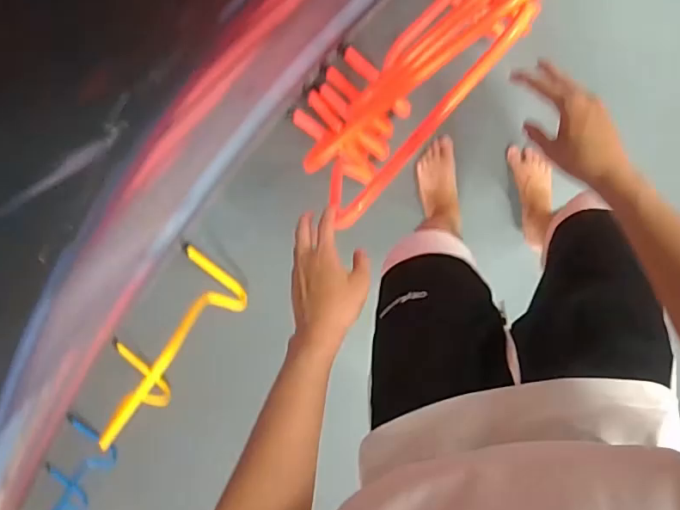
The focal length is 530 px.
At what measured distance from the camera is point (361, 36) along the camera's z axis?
1.077m

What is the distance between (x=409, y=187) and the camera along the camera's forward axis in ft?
4.008

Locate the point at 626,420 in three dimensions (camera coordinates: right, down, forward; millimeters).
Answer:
(261, 152, 416)

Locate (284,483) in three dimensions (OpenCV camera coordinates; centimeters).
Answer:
(-5.0, 18.7, 40.7)

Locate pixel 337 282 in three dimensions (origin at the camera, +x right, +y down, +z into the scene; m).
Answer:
(-0.002, 0.029, 0.543)

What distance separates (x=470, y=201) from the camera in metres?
1.176

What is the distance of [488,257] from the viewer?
1.172 meters

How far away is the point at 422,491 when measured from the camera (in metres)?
0.336

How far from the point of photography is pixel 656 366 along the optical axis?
0.469m

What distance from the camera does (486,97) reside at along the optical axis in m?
1.154

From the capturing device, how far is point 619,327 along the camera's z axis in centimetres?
50.8

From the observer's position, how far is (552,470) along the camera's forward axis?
0.305m
